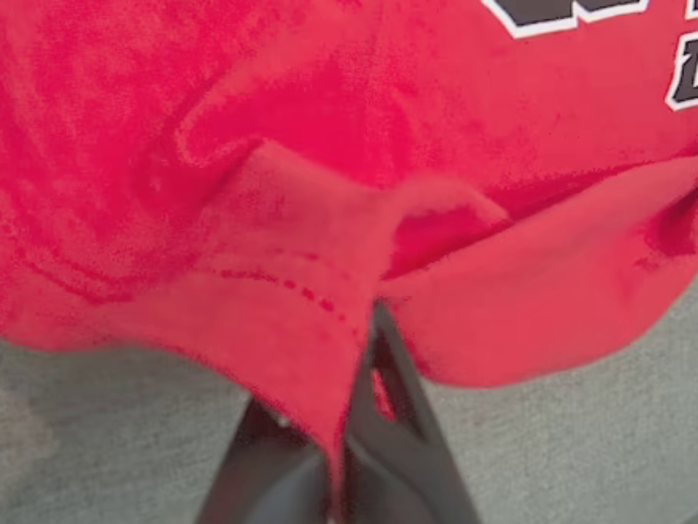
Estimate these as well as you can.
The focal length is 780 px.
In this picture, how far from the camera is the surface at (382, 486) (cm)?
Around 7.8 centimetres.
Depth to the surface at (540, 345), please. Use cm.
Around 19.4 centimetres.
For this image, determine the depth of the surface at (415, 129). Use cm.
Around 18.1 centimetres.
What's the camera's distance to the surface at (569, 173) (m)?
Around 0.219 metres.
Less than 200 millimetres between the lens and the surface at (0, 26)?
Yes.
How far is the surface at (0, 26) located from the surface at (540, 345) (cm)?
Around 13.9 centimetres.
